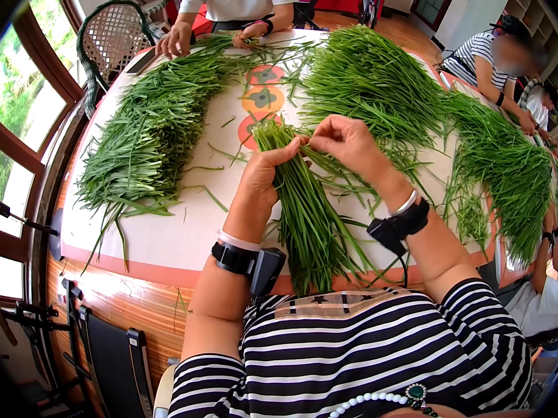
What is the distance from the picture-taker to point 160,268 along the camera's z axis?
0.34 meters

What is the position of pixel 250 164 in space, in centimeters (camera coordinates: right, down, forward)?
(-4.0, -6.3, 29.5)

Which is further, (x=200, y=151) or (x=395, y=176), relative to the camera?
(x=200, y=151)

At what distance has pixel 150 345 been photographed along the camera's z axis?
850 mm

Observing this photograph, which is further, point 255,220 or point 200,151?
point 200,151

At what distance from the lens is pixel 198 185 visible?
1.237ft

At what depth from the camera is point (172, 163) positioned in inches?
14.38

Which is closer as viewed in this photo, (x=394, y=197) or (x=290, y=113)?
(x=394, y=197)

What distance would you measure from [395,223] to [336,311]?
6.09 inches

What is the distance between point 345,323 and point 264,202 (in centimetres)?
19.9

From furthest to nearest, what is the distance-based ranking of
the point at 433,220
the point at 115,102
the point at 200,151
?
the point at 115,102 → the point at 200,151 → the point at 433,220

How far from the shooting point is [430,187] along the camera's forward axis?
380 millimetres

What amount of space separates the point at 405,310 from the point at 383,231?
0.12 meters

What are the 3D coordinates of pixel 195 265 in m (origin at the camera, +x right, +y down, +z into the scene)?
(-0.144, 0.097, 0.339)

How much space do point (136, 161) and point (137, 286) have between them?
1.05 meters

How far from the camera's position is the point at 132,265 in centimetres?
33.4

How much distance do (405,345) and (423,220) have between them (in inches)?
6.90

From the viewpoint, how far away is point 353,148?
0.27m

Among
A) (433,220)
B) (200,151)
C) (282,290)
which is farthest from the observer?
(200,151)

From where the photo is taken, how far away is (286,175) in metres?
0.31

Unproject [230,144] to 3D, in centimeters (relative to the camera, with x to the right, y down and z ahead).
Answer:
(-9.5, -12.6, 40.0)

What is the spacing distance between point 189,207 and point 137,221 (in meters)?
0.12

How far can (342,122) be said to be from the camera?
27.6cm
